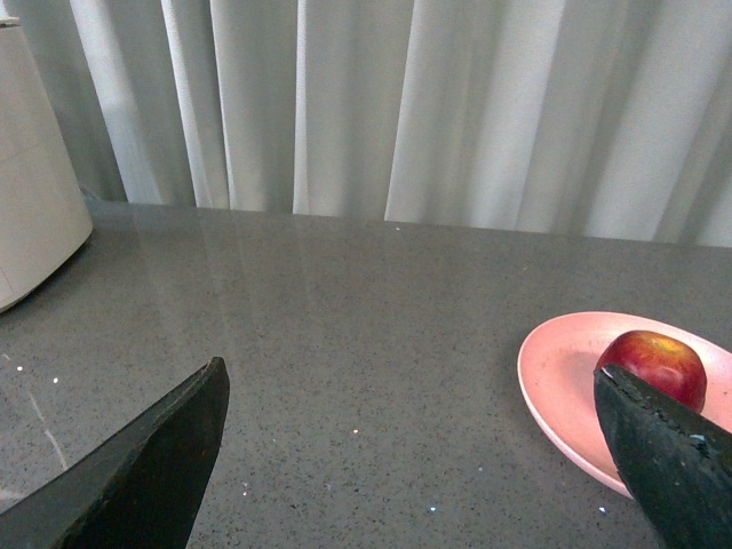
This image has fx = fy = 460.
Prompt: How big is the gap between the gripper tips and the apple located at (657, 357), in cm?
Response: 34.5

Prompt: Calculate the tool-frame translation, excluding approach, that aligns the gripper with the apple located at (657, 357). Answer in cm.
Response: 22.4 to the right, then 16.4 down

